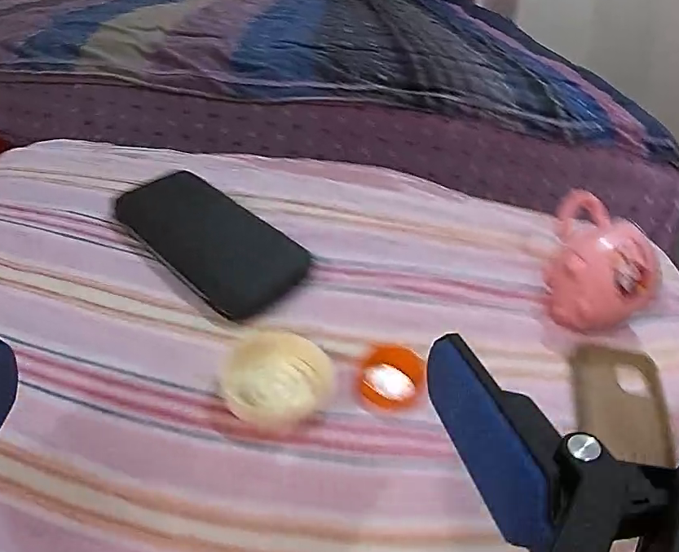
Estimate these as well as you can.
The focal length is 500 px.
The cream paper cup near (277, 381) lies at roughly 26.4 centimetres from the camera.
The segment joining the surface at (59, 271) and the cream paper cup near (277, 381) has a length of 17.0 centimetres.
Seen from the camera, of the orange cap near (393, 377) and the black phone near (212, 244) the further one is the black phone.
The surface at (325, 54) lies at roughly 87.3 centimetres from the camera.
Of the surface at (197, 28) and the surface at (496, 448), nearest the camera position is the surface at (496, 448).
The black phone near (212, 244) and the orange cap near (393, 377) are 15.4 centimetres apart.
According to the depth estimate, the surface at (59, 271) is 30.3 centimetres from the camera.
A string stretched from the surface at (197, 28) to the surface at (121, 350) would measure 85.6 centimetres.
